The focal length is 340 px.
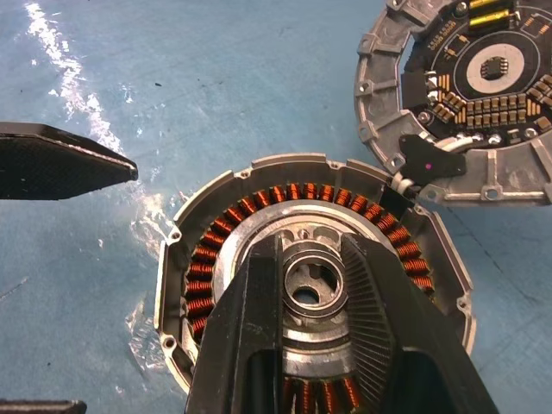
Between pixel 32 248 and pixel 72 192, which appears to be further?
pixel 32 248

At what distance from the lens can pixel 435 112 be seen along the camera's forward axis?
122 mm

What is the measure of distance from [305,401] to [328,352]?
0.044ft

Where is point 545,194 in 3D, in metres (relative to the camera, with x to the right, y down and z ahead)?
(0.081, -0.005, 0.100)

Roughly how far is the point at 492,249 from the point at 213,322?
13.4 cm

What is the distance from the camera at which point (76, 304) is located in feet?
0.436

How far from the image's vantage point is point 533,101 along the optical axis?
106mm

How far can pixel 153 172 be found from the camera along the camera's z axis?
172mm

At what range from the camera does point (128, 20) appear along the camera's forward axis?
26.8 cm

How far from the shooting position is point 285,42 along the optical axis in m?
0.244

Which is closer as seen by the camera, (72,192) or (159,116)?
(72,192)

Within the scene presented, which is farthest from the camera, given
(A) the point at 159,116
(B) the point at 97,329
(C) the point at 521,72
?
(A) the point at 159,116

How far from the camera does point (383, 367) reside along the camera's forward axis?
0.063 metres

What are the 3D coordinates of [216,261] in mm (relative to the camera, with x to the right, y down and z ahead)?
(-17, 17, 109)

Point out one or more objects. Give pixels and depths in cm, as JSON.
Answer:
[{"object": "open lid", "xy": [483, 78], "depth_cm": 11.3}]

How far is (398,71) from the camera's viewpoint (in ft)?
0.416

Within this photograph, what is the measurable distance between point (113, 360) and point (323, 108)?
0.164 m

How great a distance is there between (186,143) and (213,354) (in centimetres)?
14.2
